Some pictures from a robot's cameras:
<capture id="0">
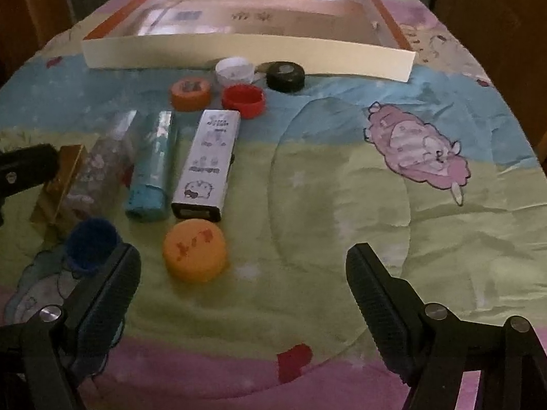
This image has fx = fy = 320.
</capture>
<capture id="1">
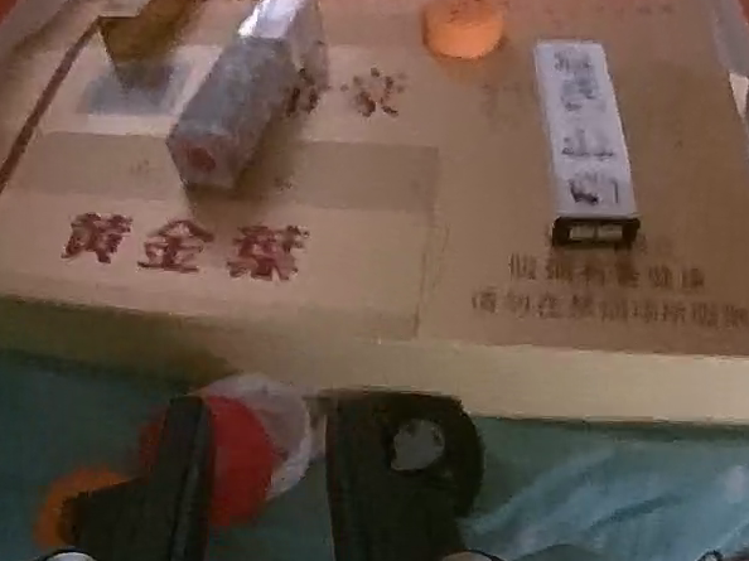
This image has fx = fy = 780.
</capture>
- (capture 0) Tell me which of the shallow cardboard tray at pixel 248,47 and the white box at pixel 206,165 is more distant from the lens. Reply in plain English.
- The shallow cardboard tray is more distant.
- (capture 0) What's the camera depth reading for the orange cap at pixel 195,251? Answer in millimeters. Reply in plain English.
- Looks like 135 mm.
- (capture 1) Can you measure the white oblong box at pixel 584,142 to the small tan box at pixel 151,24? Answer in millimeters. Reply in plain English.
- roughly 170 mm
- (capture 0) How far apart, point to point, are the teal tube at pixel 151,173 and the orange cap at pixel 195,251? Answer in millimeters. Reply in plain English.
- I get 57 mm.
